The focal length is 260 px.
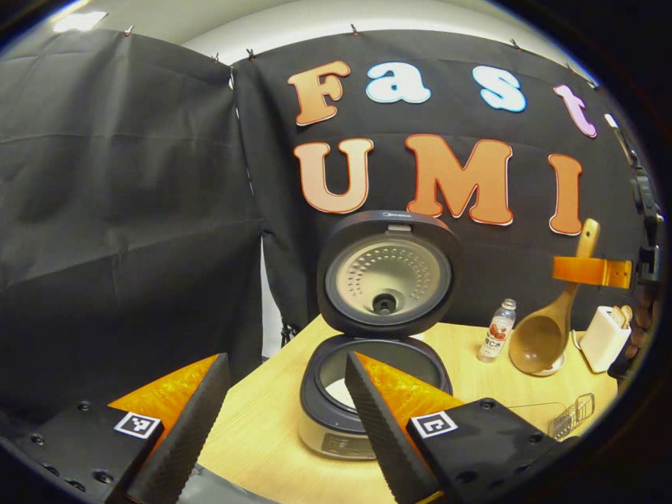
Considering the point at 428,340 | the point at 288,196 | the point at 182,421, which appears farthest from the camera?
the point at 288,196

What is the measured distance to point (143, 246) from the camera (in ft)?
1.94

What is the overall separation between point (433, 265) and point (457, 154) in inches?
22.97

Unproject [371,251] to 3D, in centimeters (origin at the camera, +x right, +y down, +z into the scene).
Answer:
(5.5, -0.1, 38.9)

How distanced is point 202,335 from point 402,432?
40.44 inches

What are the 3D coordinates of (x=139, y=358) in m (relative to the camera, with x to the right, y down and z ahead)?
(-0.607, 0.397, 0.557)

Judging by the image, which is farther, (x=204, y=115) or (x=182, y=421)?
(x=204, y=115)

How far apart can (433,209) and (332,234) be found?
1.866 feet

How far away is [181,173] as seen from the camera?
0.74 meters

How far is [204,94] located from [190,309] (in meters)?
1.10

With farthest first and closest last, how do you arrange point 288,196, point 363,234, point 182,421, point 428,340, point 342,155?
point 288,196 → point 342,155 → point 428,340 → point 363,234 → point 182,421

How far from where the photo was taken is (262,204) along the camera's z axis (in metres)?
1.18

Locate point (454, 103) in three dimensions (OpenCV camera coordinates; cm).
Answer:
(45.0, -57.4, 67.0)

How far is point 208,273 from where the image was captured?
0.89 meters

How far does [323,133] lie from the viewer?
938 millimetres

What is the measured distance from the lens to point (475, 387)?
0.46 m

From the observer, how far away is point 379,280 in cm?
42.8

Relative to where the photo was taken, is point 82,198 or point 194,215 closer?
point 82,198

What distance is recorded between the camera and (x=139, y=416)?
5.1cm

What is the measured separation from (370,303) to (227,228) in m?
0.77

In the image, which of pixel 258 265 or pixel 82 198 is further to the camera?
pixel 258 265

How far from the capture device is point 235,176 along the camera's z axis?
1.06 metres

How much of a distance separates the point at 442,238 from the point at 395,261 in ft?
0.30
